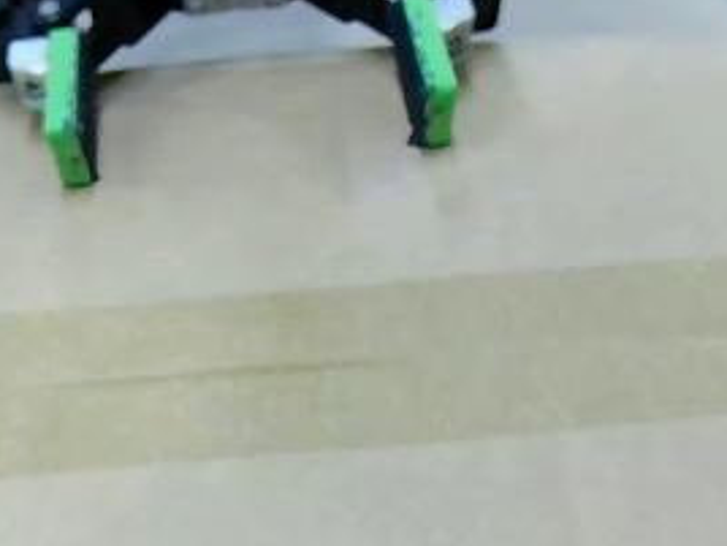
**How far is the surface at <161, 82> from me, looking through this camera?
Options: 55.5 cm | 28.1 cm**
28.1 cm

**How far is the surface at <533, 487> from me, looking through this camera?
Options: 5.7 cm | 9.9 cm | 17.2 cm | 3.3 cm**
17.2 cm

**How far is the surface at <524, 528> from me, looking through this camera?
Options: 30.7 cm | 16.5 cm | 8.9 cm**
16.5 cm

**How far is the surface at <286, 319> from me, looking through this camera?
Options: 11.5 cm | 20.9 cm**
20.9 cm

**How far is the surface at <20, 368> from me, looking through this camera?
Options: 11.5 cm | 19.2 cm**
19.2 cm

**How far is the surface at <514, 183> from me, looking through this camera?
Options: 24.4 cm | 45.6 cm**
24.4 cm

